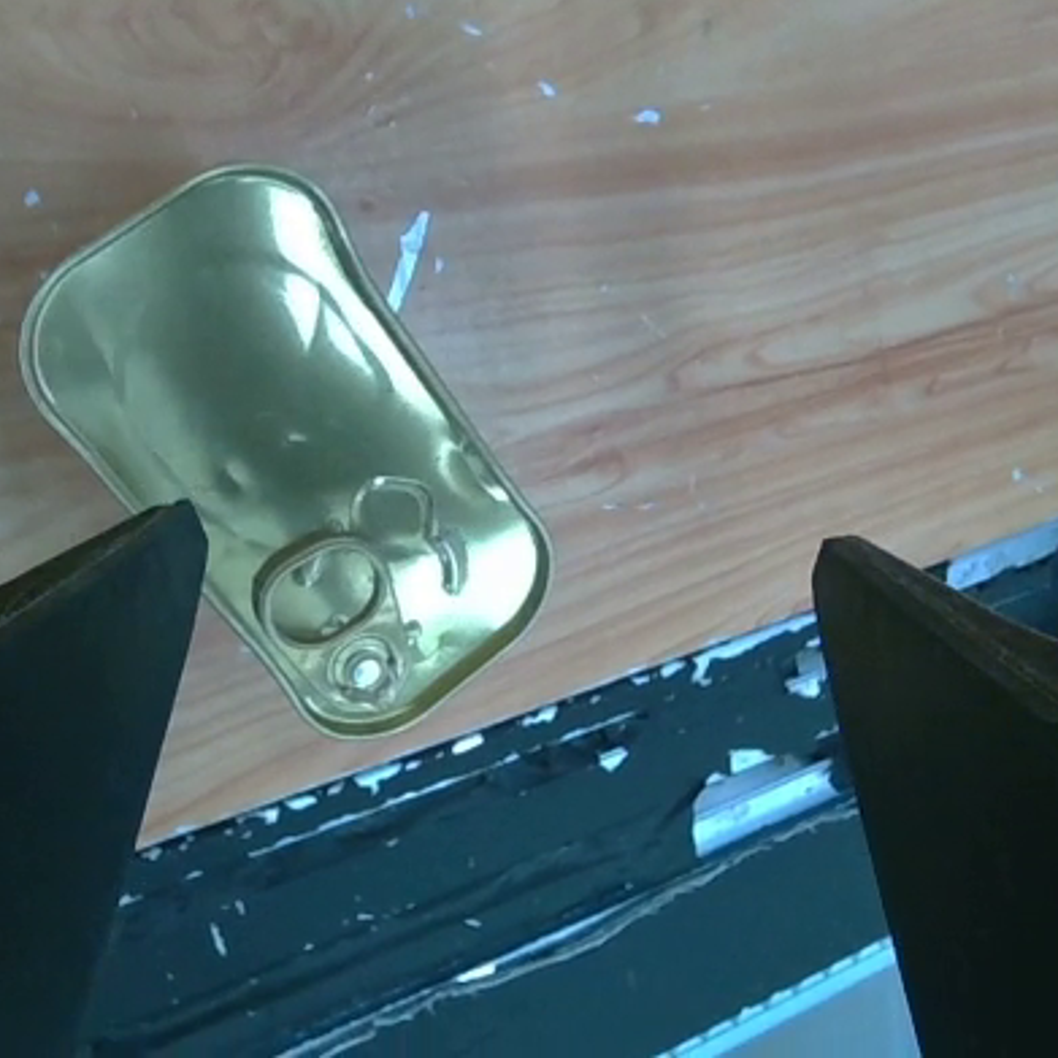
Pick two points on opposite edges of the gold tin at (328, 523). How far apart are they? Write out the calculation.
Actual size ≈ 9.9 cm
Edge pixels: (129, 223), (442, 693)
Apparent size = √((442 − 129)² + (693 − 223)²) = 565 px
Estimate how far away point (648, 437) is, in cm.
26.1
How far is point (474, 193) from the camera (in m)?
0.232
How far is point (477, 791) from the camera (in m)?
0.262
